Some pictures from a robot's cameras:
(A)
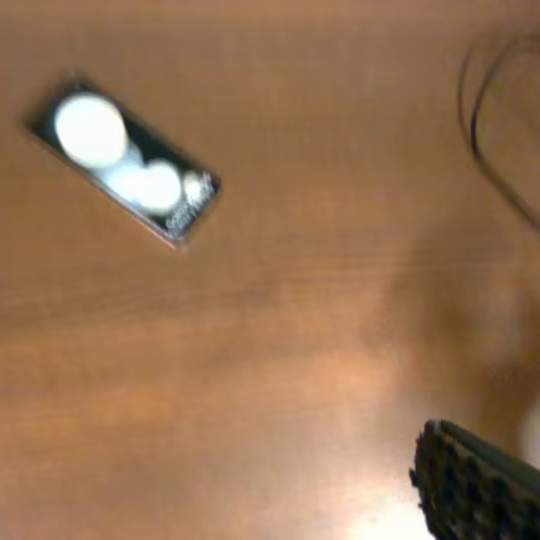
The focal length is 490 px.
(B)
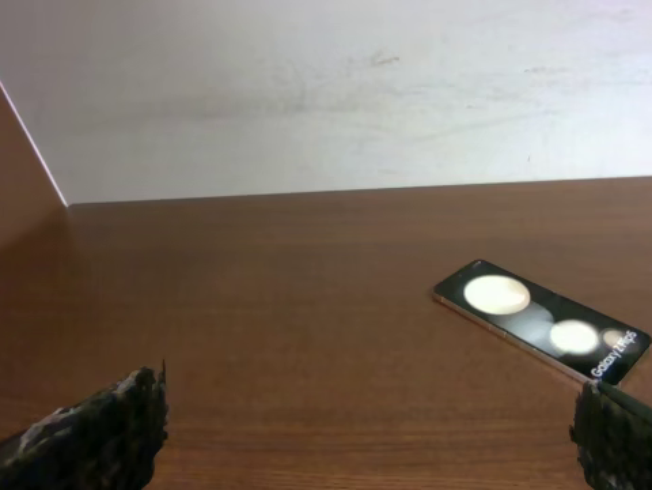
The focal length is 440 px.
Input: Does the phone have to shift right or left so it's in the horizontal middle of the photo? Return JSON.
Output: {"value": "left"}
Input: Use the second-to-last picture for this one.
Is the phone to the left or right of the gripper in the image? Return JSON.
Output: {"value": "left"}
